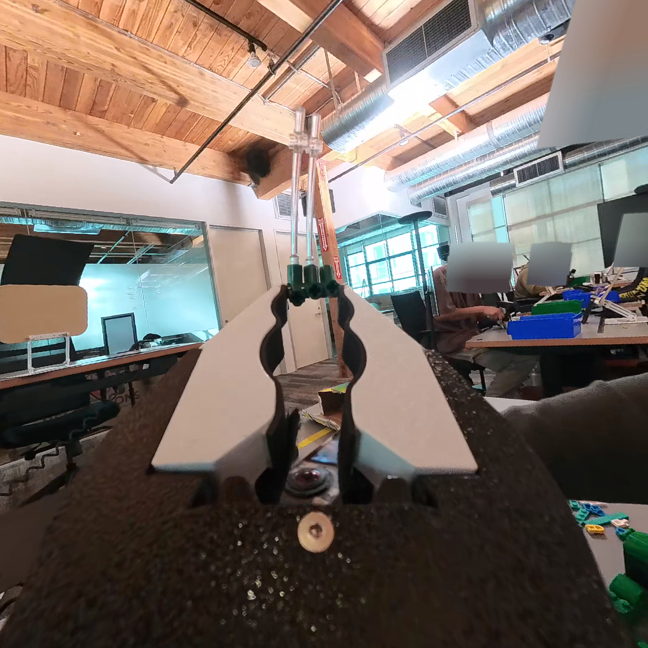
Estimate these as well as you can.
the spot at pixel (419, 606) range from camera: 0.04 m
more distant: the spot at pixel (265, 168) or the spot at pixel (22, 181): the spot at pixel (265, 168)
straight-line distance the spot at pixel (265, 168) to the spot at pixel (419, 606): 5.12 m
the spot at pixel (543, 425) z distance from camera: 0.25 m
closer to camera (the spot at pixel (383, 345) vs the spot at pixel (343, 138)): the spot at pixel (383, 345)
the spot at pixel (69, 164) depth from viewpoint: 3.10 m
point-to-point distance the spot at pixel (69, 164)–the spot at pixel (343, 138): 2.88 m
